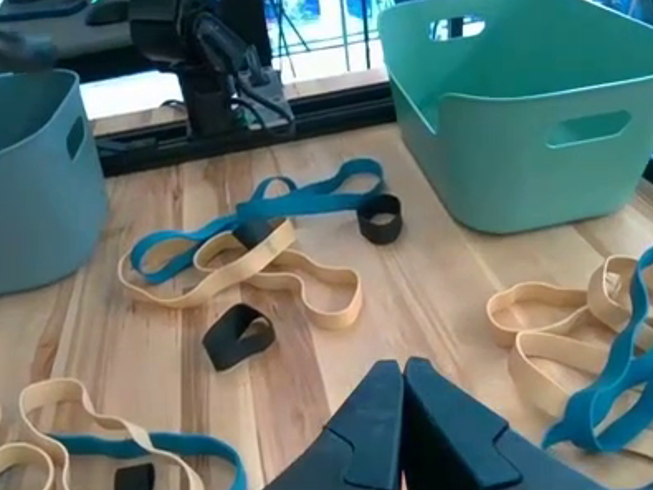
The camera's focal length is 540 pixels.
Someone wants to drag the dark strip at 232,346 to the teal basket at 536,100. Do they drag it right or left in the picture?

right

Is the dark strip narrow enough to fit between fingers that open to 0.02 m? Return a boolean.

false

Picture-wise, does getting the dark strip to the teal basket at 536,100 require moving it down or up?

up

